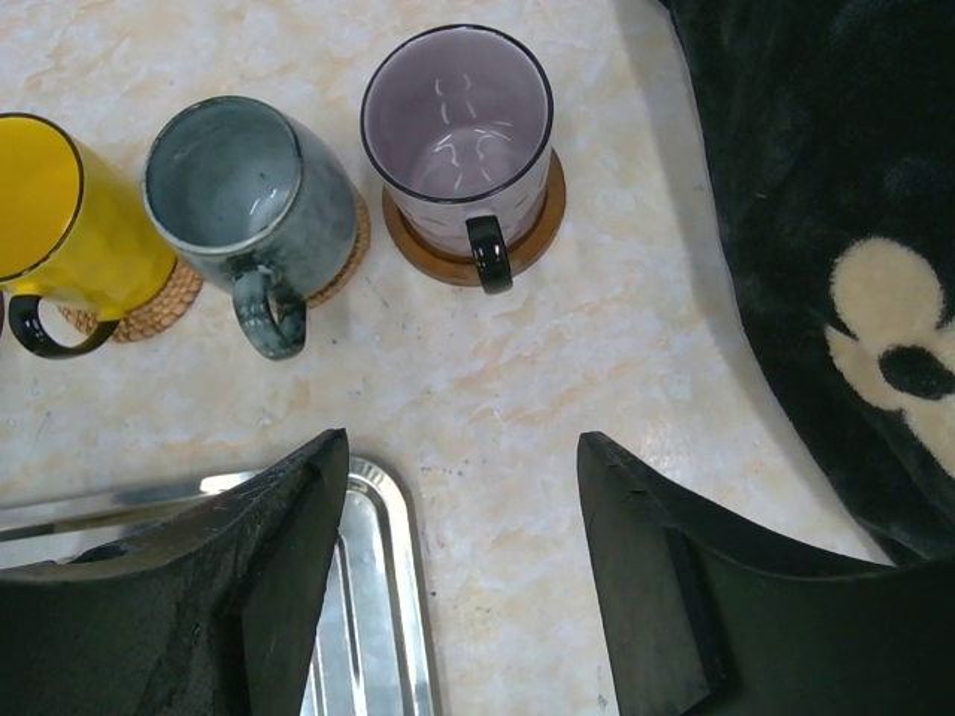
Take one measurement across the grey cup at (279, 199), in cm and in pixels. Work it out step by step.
Real size ≈ 8.8 cm
Edge pixels: (195, 269), (333, 155)
Size in the image = √((333 − 195)² + (269 − 155)²) = 179 px
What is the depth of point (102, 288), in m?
0.316
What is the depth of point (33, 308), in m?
0.281
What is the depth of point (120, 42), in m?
0.399
